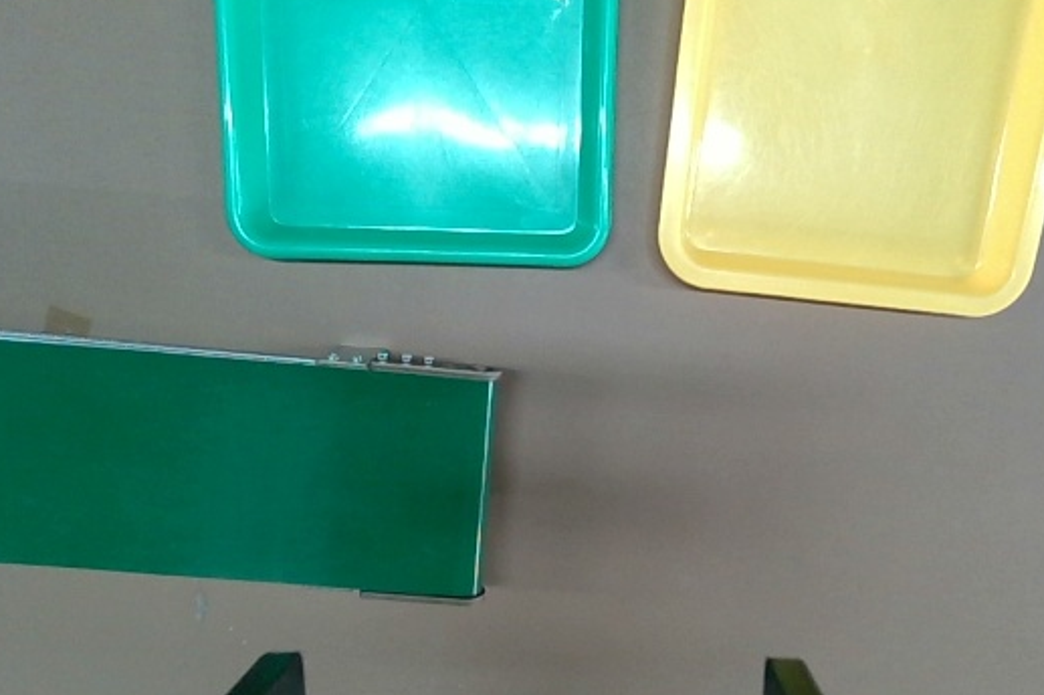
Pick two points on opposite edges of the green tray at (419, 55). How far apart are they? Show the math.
Actual size ~ 25.2 cm
Edge pixels: (221, 85), (612, 85)
Size in the image = 612 - 221 = 391 px
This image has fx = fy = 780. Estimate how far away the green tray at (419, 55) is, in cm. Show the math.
Distance = focal length * actual size / size in the image = 780 * 25.2 / 391 = 50.3 cm
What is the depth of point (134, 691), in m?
0.604
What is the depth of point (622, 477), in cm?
58.6
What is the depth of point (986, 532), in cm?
60.8
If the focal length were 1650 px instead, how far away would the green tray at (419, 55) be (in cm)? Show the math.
Distance = focal length * actual size / size in the image = 1650 * 25.2 / 391 = 106.3 cm
